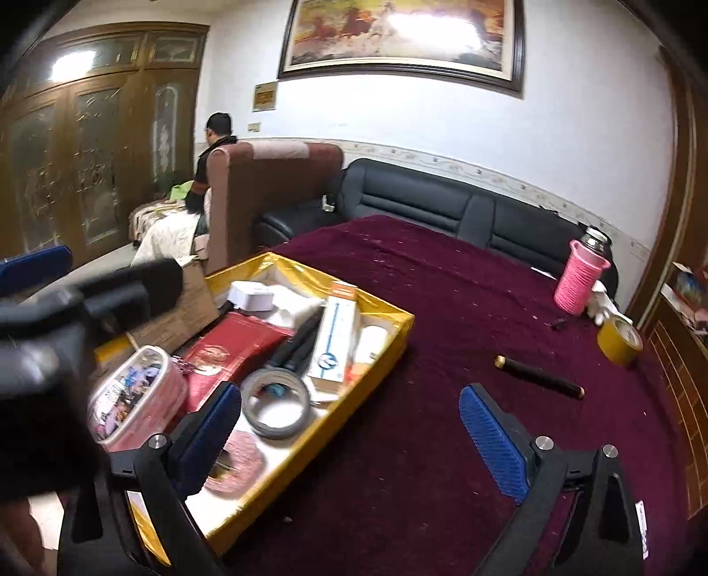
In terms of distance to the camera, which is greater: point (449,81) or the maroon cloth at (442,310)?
Looks like point (449,81).
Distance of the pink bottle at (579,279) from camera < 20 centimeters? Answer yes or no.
no
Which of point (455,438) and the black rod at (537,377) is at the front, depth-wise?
Point (455,438) is nearer the lens.
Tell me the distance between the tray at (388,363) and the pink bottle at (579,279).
roughly 46.1 centimeters
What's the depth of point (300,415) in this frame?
19.5 centimeters, roughly.
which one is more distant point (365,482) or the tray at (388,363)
It would be the tray at (388,363).
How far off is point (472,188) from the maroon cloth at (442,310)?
Somewhere around 128.7 centimeters.
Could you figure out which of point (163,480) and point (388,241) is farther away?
Point (388,241) is farther.
